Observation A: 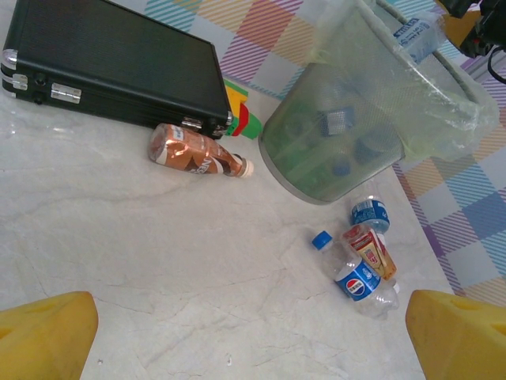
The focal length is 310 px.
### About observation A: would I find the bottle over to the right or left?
right

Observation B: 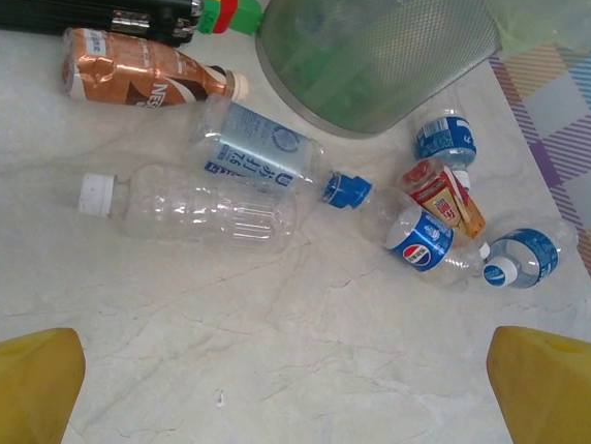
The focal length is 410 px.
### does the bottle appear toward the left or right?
left

